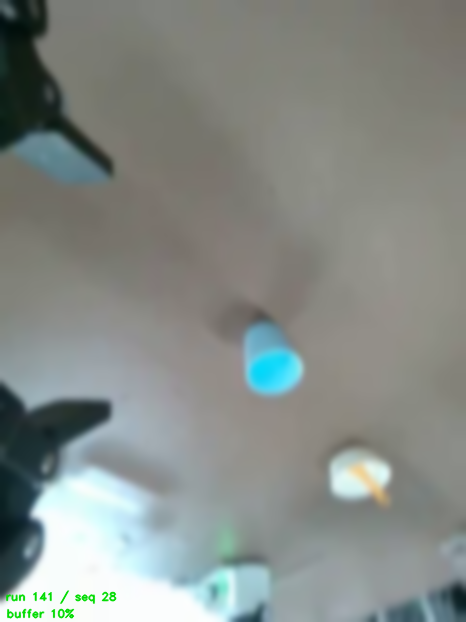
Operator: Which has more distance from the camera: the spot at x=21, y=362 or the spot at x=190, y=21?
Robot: spot at x=21, y=362
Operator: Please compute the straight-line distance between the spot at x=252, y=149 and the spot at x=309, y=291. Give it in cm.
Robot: 21.1
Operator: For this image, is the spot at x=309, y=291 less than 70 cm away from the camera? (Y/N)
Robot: Y.
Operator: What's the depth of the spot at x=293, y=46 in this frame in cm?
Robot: 37.7
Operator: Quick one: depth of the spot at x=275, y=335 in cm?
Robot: 52.1
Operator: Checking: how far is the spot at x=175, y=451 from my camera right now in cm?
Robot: 70.7
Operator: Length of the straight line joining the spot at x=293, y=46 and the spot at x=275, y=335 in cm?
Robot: 33.4
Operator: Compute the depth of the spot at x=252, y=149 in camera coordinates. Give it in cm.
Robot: 42.8
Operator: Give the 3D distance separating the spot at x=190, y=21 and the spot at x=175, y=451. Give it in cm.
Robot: 64.6
